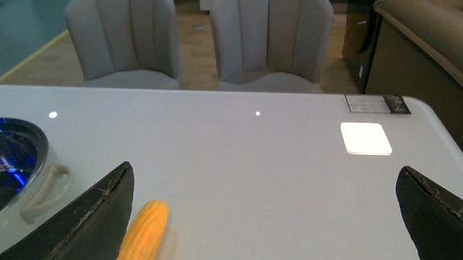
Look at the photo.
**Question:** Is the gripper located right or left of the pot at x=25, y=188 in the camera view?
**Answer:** Right

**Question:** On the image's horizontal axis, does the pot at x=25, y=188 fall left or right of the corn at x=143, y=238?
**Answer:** Left

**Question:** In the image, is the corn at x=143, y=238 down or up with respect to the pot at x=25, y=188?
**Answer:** Down

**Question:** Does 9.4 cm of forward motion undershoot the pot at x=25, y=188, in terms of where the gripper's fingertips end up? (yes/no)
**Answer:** Yes

